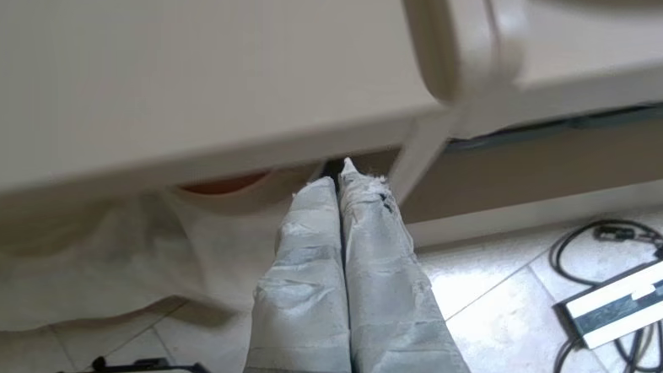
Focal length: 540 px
Input: Estimate depth: point column 486, row 24. Roughly is fine.
Output: 216 mm
Input: please estimate depth for point column 252, row 13
Roughly is fine.
Output: 243 mm
Input: Distance of point column 567, row 333 from the lens? Roughly is fine.
Output: 1086 mm
Input: is point column 509, row 11 nearer to camera compared to point column 543, row 362
Output: Yes
Input: Give me the range from the camera to point column 148, row 127. Roughly is fine.
Output: 230 mm
Input: how far away is point column 392, row 72 from the camera in this shot
Roughly is fine.
Output: 239 mm
Input: Tell me the distance between point column 486, row 24 and point column 392, row 72. Roughly is fine.
Output: 42 mm
